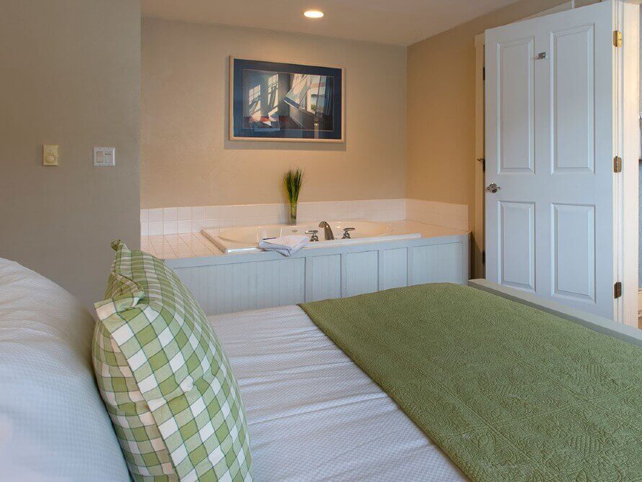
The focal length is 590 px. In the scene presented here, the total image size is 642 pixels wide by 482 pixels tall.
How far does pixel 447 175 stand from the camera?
14.4 feet

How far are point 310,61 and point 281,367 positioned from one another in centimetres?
350

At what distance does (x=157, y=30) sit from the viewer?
4.18m

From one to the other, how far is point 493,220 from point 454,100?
3.49 ft

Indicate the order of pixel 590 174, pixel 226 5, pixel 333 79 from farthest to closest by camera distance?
1. pixel 333 79
2. pixel 226 5
3. pixel 590 174

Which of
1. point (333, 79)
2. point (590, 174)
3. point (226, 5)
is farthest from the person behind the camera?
point (333, 79)

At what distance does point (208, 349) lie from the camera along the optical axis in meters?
1.03

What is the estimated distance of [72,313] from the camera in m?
1.17

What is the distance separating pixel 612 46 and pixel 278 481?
287 centimetres

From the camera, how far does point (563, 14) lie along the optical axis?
3113 mm

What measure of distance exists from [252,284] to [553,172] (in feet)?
6.05

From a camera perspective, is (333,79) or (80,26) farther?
(333,79)

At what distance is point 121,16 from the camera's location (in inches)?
124

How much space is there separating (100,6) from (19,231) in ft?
3.82

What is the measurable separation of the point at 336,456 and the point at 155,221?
3465mm

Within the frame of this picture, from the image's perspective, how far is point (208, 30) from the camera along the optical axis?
4.30 m

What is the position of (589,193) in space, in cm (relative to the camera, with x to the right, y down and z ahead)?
(147, -26, 306)

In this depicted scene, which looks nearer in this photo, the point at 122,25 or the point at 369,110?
the point at 122,25

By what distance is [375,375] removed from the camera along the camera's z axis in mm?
1389

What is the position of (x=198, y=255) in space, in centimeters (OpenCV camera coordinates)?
(-66, 8, 340)

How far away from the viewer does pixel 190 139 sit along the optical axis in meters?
4.34

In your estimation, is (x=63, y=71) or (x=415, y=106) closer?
(x=63, y=71)

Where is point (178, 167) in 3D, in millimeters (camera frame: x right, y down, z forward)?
(-969, -514, 4331)
